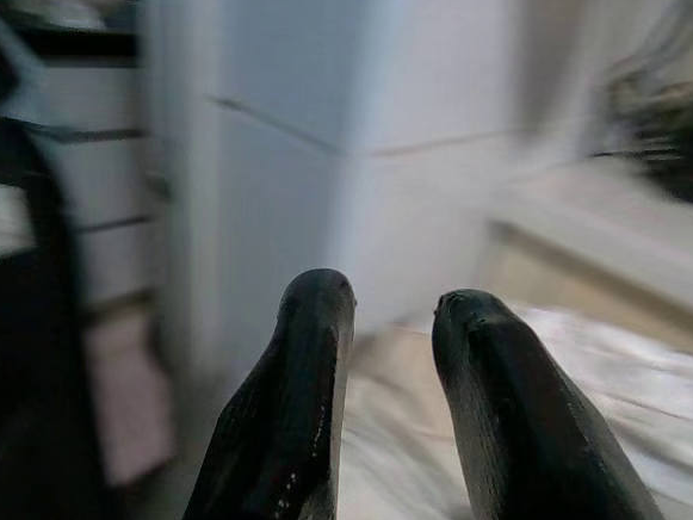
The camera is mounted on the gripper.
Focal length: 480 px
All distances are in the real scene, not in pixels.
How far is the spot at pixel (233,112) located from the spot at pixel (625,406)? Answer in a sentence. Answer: The distance separating the spot at pixel (233,112) and the spot at pixel (625,406) is roughly 291 millimetres.
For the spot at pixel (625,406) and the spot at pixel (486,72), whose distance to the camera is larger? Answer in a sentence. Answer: Of the spot at pixel (625,406) and the spot at pixel (486,72), the more distant from the viewpoint is the spot at pixel (486,72).
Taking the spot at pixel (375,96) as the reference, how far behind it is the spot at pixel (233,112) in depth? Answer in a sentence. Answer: The spot at pixel (233,112) is farther from the camera than the spot at pixel (375,96) by 44 millimetres.
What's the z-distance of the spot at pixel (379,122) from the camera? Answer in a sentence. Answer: Looking through the camera, the spot at pixel (379,122) is about 267 millimetres away.
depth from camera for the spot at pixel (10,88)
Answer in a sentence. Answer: From the lens, the spot at pixel (10,88) is about 325 millimetres away.
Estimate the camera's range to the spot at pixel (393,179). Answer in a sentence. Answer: The distance from the camera to the spot at pixel (393,179) is 304 millimetres.
